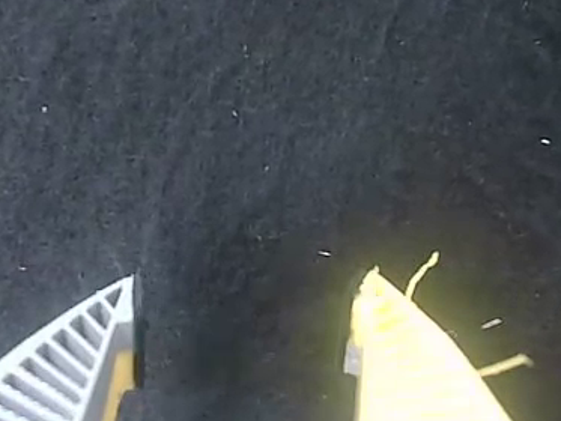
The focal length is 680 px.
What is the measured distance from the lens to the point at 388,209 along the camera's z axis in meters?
0.148

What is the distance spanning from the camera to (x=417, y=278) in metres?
0.149

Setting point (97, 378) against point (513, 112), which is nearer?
point (97, 378)

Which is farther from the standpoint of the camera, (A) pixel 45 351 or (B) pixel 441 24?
(B) pixel 441 24

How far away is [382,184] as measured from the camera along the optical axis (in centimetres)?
14.8

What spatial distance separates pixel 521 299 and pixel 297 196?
0.170 ft

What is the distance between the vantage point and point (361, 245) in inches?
5.81

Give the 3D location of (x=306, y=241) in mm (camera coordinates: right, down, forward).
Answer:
(5, 7, 147)

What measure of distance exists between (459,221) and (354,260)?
0.024 m

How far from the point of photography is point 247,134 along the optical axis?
0.146 meters

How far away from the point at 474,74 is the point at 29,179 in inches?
3.85

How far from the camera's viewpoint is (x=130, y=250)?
14.3 cm

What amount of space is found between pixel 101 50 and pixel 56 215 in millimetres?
37

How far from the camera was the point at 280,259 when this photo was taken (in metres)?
0.146

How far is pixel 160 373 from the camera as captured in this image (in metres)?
0.143

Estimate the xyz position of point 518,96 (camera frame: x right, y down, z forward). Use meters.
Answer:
(0.050, -0.024, 0.152)

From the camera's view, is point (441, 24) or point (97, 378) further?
point (441, 24)

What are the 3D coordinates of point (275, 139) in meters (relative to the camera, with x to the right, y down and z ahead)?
(-0.001, -0.015, 0.147)

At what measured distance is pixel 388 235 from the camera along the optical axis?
148mm

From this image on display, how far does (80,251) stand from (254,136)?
45 mm
